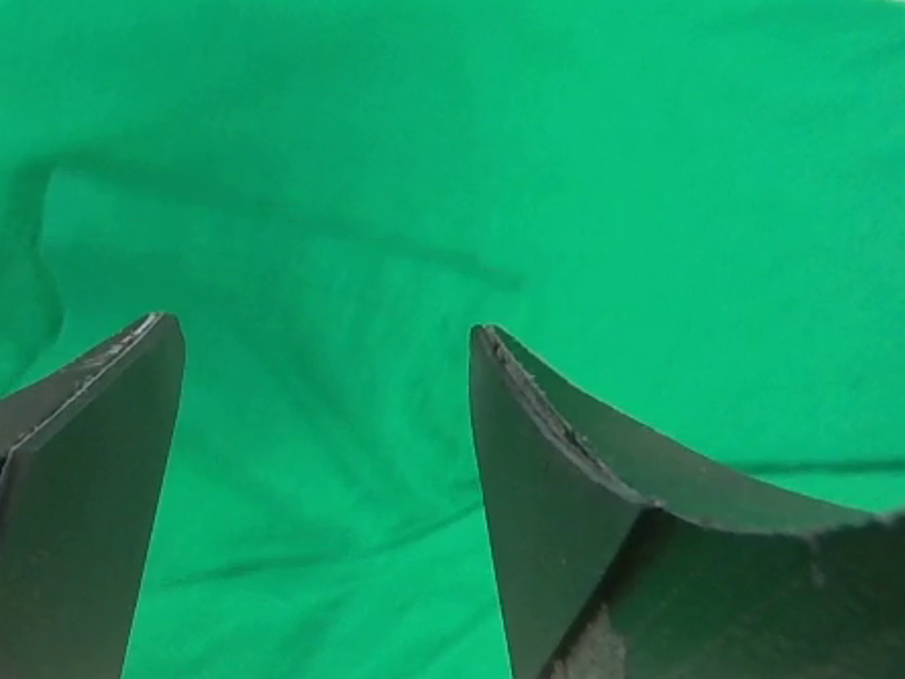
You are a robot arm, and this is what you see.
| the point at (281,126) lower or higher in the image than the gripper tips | higher |
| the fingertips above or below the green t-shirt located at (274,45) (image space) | below |
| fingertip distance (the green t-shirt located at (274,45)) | 12.8 cm |
